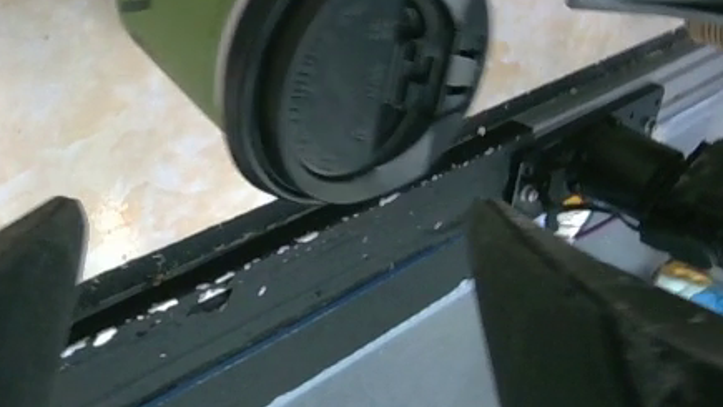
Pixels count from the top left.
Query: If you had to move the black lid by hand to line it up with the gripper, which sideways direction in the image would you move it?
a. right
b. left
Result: b
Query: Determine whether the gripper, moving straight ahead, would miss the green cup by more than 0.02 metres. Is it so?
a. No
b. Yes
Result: a
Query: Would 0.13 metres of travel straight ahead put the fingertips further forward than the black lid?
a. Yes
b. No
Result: a
